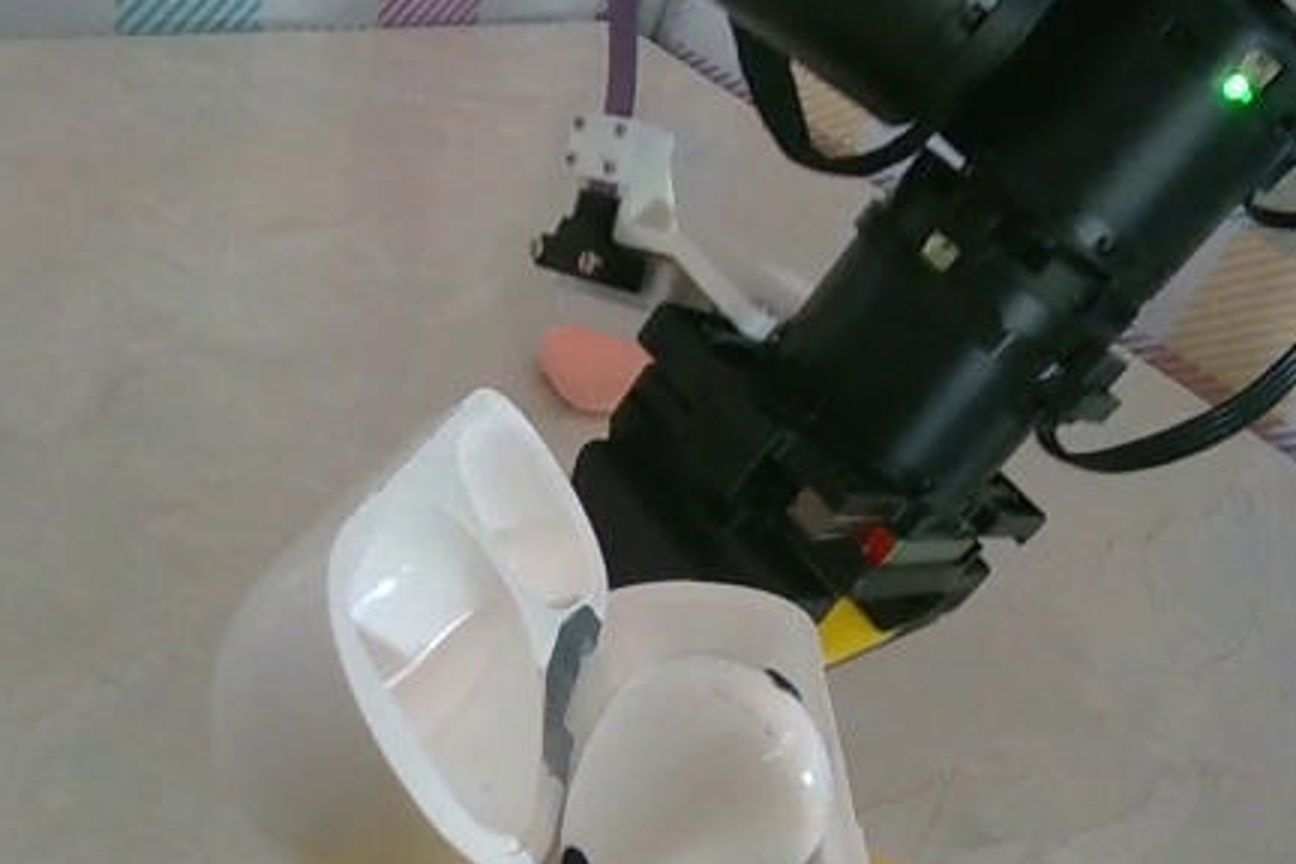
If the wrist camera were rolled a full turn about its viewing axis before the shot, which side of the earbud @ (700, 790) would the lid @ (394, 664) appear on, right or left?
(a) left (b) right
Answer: (a)
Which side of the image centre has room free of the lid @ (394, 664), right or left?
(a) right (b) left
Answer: (a)
